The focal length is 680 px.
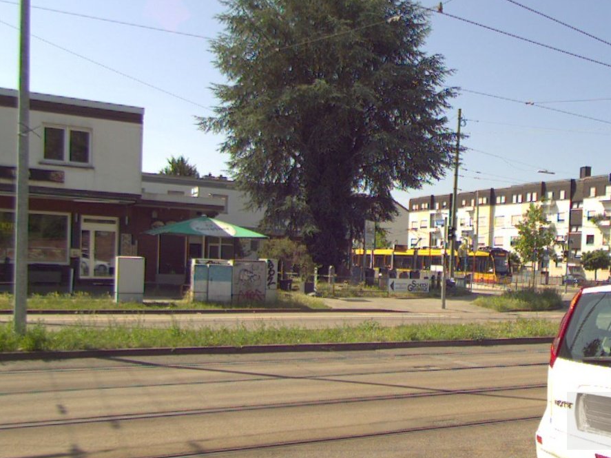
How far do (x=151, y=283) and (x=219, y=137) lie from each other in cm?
1619

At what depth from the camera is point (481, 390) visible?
26.4ft

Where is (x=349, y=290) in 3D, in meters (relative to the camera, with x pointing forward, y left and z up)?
(28.43, -1.91, -2.51)

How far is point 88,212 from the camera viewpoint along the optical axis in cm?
2932

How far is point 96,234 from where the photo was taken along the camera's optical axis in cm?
3375

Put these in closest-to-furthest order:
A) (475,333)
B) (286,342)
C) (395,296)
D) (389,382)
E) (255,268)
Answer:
1. (389,382)
2. (286,342)
3. (475,333)
4. (255,268)
5. (395,296)

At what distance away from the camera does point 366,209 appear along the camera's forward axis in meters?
39.8

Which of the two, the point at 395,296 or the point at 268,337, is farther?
the point at 395,296

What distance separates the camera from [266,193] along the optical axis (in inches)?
1507

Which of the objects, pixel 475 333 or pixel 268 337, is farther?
pixel 475 333

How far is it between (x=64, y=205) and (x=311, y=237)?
14.5m

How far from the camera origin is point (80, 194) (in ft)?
87.9

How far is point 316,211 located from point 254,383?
102 feet

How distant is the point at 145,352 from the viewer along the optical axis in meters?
10.3

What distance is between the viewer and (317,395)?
24.7 ft

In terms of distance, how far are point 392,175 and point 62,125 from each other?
18376mm

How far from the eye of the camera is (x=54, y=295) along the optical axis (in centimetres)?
2111

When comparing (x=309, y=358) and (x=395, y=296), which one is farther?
(x=395, y=296)

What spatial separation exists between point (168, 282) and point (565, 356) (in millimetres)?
25901

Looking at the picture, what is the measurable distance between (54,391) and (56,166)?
20542 millimetres

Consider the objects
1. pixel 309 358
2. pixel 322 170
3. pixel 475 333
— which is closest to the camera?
pixel 309 358

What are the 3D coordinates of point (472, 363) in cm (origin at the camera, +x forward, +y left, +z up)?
(995, -253, -195)

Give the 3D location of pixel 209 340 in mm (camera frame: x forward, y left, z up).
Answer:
(11048, 1530, -1738)
